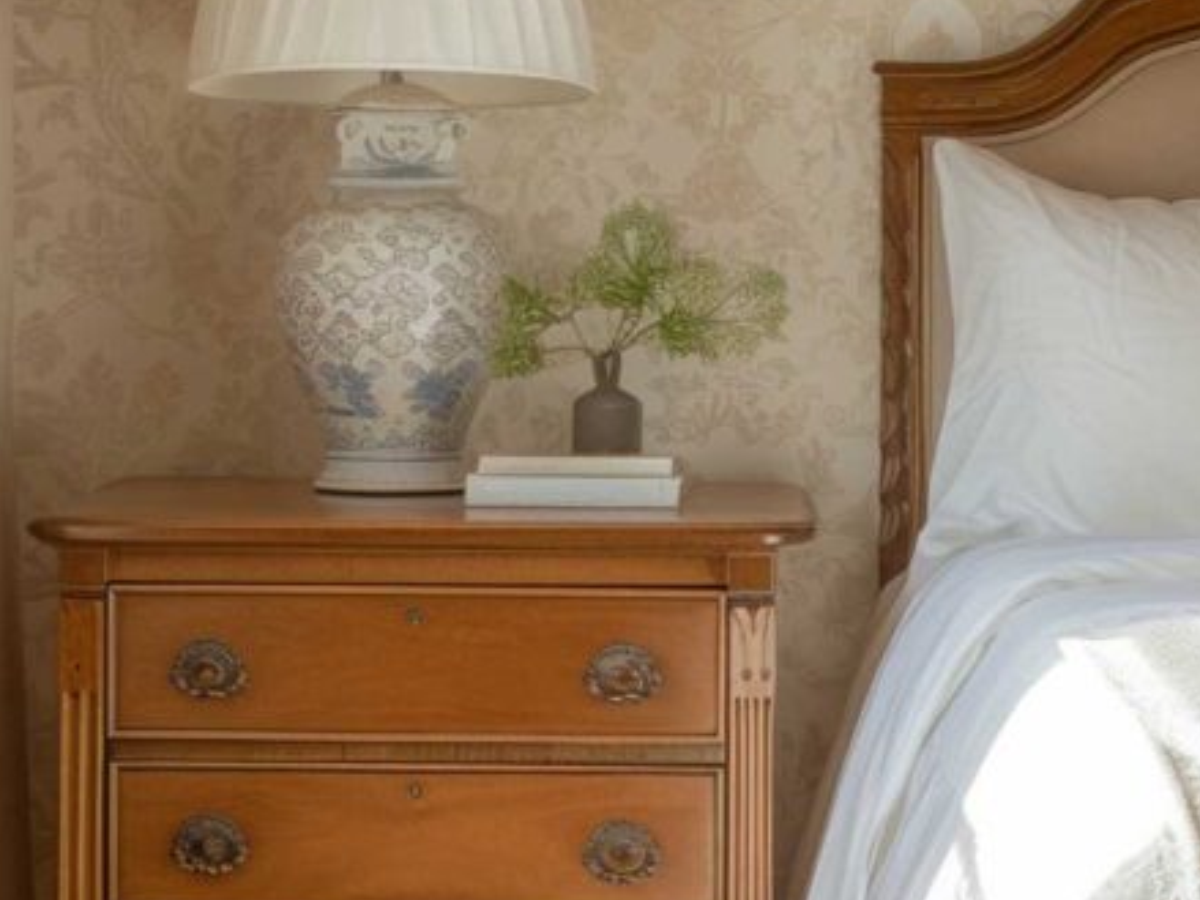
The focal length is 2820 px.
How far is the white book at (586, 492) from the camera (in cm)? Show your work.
Edge pixels: (465, 492), (680, 492)
Real size ≈ 20.8 cm
Size in pixels = 680 - 465 = 215 px
Distance from the camera = focal length × real size / size in pixels = 2820 × 20.8 / 215 = 272.8 cm
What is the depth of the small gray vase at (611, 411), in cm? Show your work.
Edge pixels: (608, 351), (608, 456)
Real size ≈ 11.2 cm
Size in pixels = 456 - 351 = 105 px
Distance from the camera = focal length × real size / size in pixels = 2820 × 11.2 / 105 = 300.8 cm
